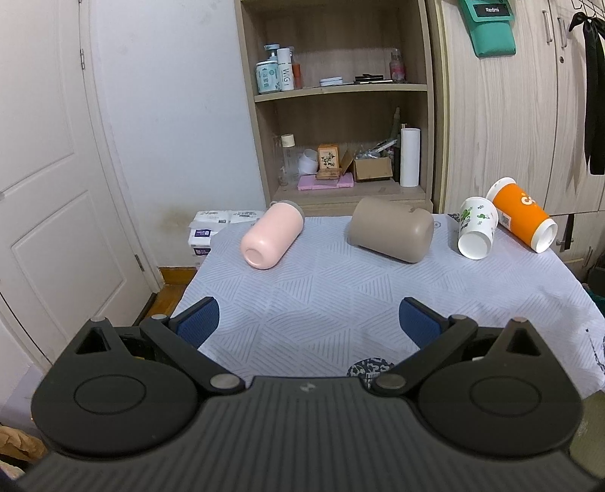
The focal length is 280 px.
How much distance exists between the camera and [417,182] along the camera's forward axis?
2.633 feet

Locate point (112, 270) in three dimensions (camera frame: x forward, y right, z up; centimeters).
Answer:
(112.5, -93.2, -17.1)

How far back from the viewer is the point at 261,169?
0.774 metres

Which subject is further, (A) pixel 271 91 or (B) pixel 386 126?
(B) pixel 386 126

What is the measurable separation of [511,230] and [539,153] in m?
0.427

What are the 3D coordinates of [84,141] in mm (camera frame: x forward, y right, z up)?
(905, -970, 409)

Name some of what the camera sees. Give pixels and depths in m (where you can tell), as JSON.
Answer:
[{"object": "white door", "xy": [56, 189]}, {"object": "orange cup", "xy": [522, 219], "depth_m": 0.358}, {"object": "taupe cup", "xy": [391, 234], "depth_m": 0.360}, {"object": "pale blue patterned cloth", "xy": [321, 302], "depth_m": 0.333}, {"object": "pink cup", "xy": [272, 239], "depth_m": 0.384}]

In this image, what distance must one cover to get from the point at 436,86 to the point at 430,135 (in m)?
0.136

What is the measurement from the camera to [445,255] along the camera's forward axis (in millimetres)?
381

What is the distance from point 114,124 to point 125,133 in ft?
0.273

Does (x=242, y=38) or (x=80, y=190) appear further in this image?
(x=80, y=190)

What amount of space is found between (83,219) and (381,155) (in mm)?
1229

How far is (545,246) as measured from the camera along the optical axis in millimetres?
340

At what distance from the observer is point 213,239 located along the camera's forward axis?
50.7cm

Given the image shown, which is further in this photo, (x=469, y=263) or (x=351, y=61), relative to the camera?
(x=351, y=61)

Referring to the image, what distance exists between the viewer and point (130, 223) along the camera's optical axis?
1.241 m

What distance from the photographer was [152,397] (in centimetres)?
4.9

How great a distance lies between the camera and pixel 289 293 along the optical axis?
1.158 ft
